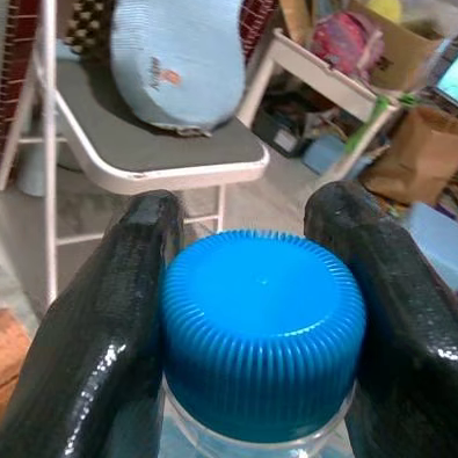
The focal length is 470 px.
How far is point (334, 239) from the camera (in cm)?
8.1
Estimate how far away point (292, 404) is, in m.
0.06
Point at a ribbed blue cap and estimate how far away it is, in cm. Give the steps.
Pixel: (261, 332)
Edge pixels: (165, 342), (360, 348)
Apparent span = sqrt((360 - 165)^2 + (348 - 342)^2) = 195 px
Actual span: about 2.7 cm
Distance = focal length * actual span / apparent span = 470 * 2.7 / 195 = 6.5 cm
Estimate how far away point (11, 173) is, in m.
1.17
